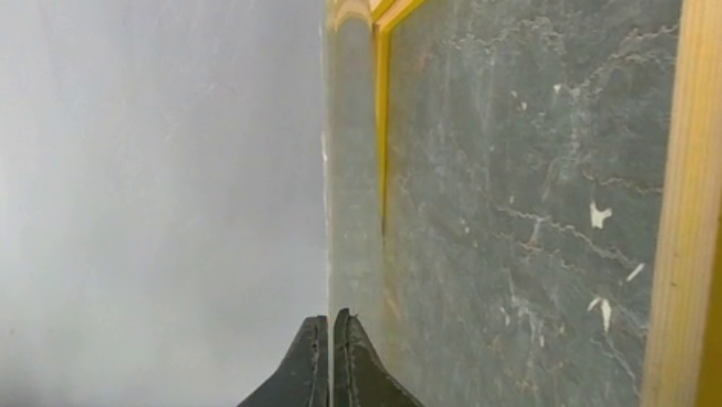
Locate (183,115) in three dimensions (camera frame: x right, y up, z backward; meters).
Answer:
(-0.198, 0.098, -0.741)

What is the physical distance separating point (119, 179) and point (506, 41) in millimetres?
623

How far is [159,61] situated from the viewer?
712 mm

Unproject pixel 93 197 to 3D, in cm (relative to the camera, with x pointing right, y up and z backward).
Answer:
(-31.7, 0.7, -77.5)

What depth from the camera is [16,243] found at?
790 millimetres

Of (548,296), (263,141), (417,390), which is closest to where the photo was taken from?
(548,296)

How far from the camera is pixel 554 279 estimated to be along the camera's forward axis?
0.196 meters

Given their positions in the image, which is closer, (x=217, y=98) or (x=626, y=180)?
(x=626, y=180)

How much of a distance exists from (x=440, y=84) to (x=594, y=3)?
0.548ft

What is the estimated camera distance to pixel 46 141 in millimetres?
738

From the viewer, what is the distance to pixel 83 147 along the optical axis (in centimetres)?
74.6

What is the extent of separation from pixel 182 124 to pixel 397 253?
0.390 meters

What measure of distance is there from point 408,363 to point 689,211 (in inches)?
12.69

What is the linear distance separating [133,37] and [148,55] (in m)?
0.023

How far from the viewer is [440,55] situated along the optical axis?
343 mm

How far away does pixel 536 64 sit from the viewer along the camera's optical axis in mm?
215

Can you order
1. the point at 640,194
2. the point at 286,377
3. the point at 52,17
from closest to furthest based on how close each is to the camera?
the point at 286,377, the point at 640,194, the point at 52,17

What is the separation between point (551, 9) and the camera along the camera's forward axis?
0.203 m

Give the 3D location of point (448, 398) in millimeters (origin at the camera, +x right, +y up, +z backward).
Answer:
(42, -94, -313)

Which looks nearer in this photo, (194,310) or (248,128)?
(248,128)

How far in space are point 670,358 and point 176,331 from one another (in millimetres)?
838

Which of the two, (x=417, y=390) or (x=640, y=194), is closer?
(x=640, y=194)

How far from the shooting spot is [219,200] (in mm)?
793
